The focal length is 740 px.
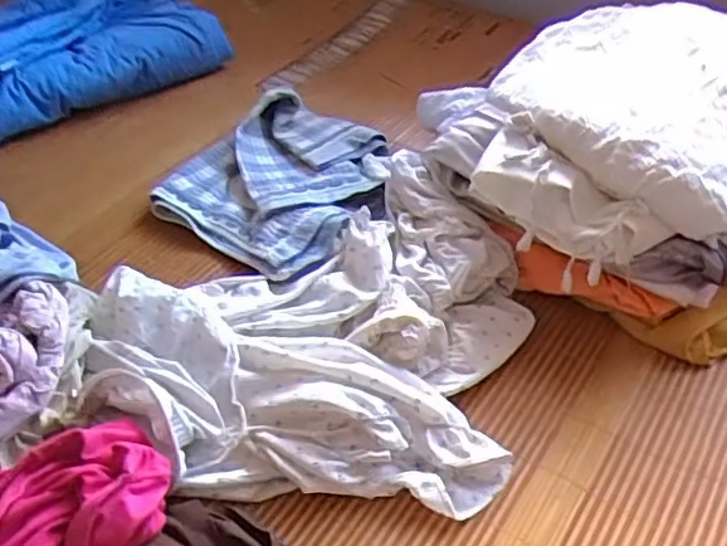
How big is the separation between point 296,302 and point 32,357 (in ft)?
0.775

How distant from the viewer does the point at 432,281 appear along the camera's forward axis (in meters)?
0.684

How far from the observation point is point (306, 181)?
2.815 ft

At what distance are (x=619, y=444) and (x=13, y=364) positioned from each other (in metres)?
0.499

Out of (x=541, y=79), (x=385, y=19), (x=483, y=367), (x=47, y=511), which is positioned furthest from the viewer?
(x=385, y=19)

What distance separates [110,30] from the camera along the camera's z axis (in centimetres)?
109.6

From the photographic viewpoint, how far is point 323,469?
57.7cm

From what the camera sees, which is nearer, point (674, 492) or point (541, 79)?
point (674, 492)

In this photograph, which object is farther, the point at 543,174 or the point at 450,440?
the point at 543,174

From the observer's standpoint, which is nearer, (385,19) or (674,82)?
(674,82)

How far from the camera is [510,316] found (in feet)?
2.326

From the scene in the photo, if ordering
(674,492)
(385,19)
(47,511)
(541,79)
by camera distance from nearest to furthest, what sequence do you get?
(47,511) → (674,492) → (541,79) → (385,19)

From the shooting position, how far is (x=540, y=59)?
0.802 metres

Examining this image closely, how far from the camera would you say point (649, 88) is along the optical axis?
2.294ft

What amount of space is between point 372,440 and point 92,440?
0.211 metres

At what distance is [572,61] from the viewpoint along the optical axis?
78.8cm

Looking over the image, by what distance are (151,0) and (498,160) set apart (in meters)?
0.757

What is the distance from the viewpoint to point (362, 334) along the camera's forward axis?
64.5 cm

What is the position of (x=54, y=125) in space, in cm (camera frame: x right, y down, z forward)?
(-42.4, -20.3, 100.9)

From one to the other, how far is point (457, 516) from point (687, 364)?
27.2 centimetres

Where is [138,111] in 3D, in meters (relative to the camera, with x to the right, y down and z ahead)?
(-0.331, -0.238, 1.083)

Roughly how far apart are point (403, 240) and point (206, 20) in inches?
20.89

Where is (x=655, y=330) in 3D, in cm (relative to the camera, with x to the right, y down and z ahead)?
(27.6, 5.4, 69.3)
